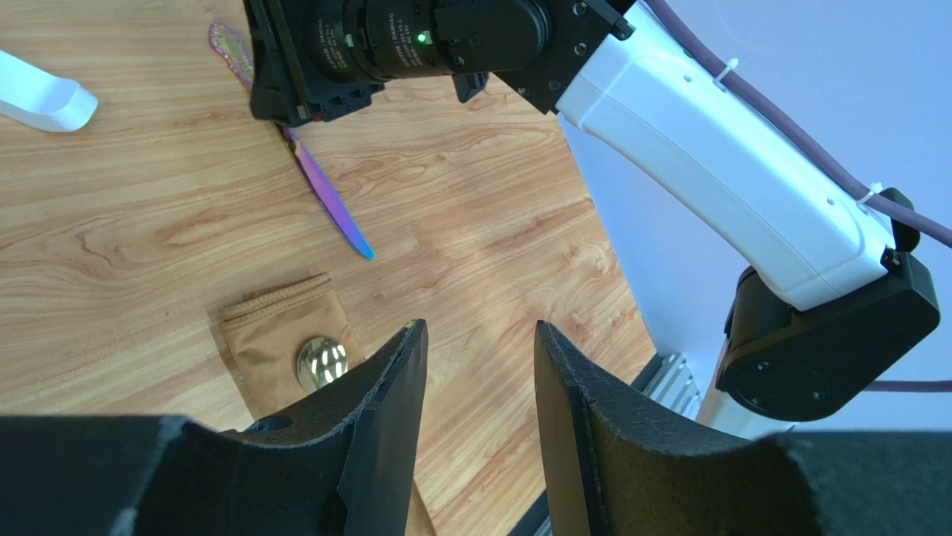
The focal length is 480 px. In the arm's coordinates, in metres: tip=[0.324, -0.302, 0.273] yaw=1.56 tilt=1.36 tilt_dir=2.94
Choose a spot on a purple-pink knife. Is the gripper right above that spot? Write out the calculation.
Purple-pink knife: pixel (226, 39)
Spot straight below the gripper: (232, 412)
Gap right in the picture ≈ -0.067 m
Gap up in the picture ≈ 0.290 m
Picture right, in the arm's axes = (cos(yaw), sin(yaw)) = (cos(1.56), sin(1.56)) = (0.011, 1.000)
Picture up, in the arm's axes = (-sin(yaw), cos(yaw)) = (-1.000, 0.011)
Move = gap right × picture right + gap up × picture up = -0.067 × (0.011, 1.000) + 0.290 × (-1.000, 0.011) = (-0.291, -0.064) m
Target = tip + move = (0.324, -0.302) + (-0.291, -0.064) = (0.033, -0.366) m
Length of the move = √((-0.291)² + (-0.064)²) = 0.298 m
Lined up (within 0.02 m)? 0.298 ≥ 0.02, so no
